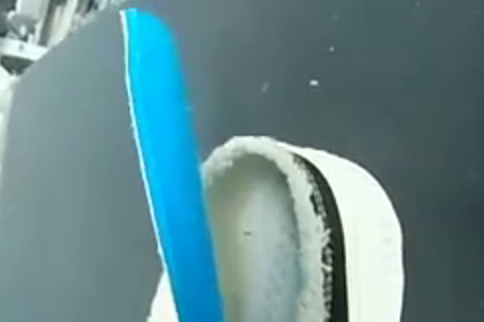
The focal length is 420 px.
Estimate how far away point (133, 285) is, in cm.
29.1
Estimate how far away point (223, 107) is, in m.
0.23
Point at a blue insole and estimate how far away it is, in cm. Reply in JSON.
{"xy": [165, 183], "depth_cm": 10.7}
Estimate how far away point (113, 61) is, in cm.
34.9
